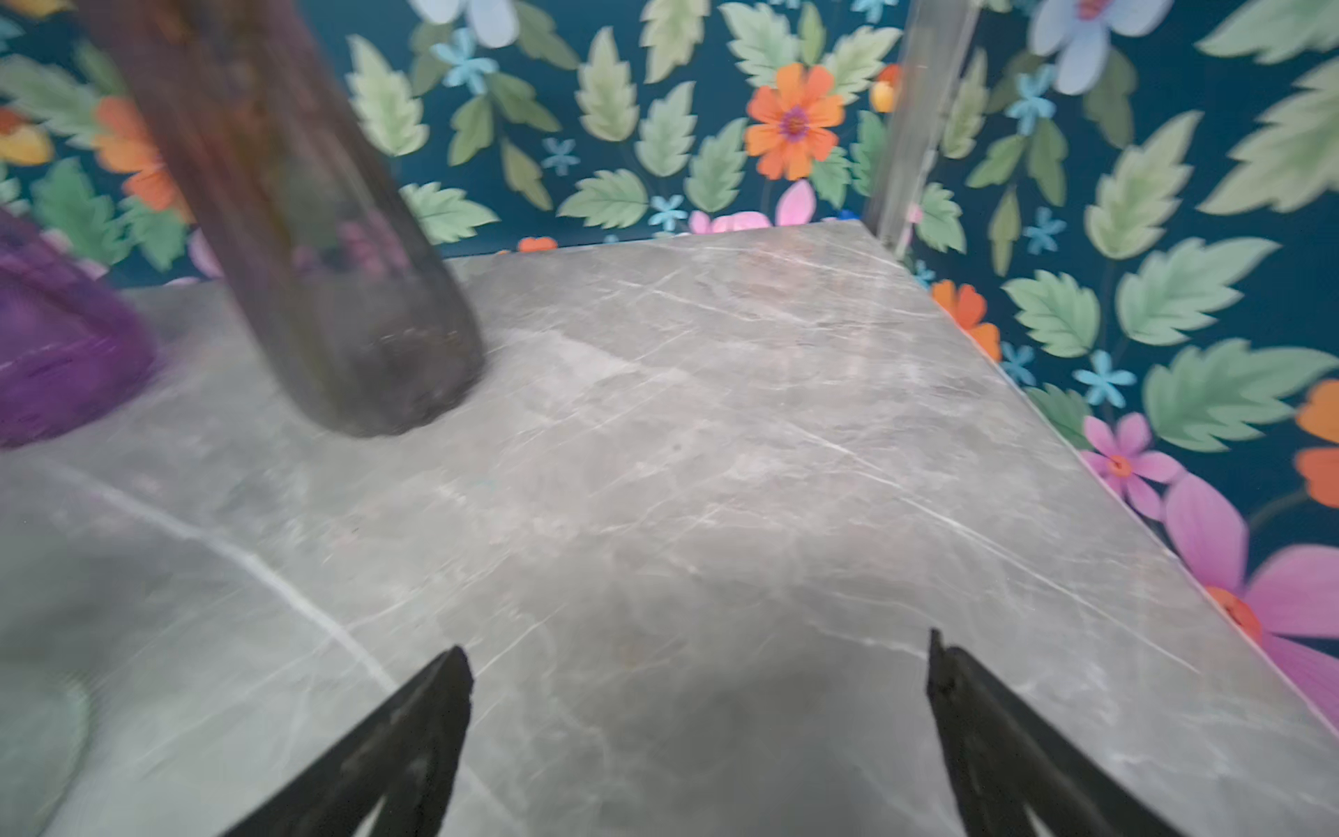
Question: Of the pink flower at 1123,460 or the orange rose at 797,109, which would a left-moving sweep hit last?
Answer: The orange rose

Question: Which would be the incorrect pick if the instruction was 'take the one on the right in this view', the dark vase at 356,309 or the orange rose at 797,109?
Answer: The dark vase

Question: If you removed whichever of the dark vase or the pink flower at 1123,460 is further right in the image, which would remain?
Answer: The dark vase

